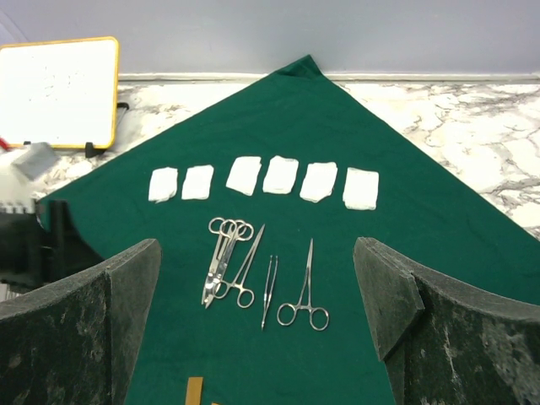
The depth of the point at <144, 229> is 0.539 m.
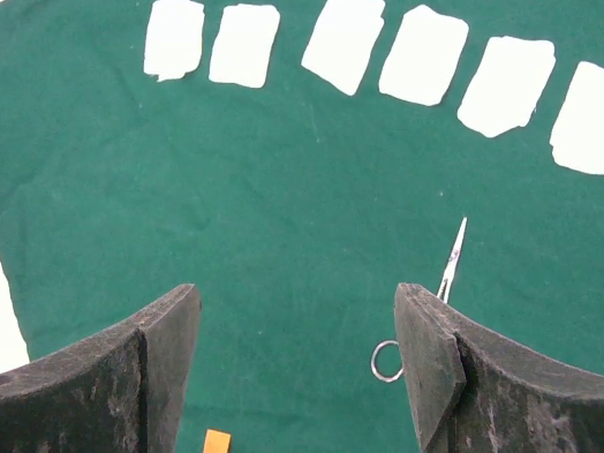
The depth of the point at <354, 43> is 0.354 m.
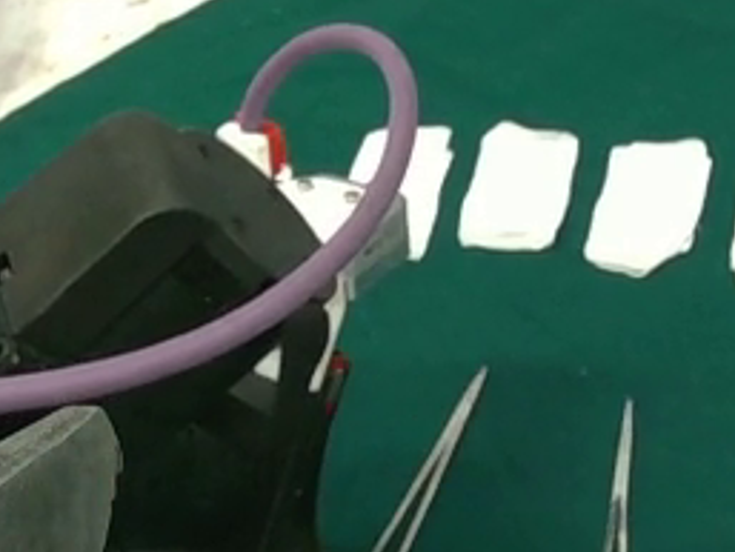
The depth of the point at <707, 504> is 0.436 m.
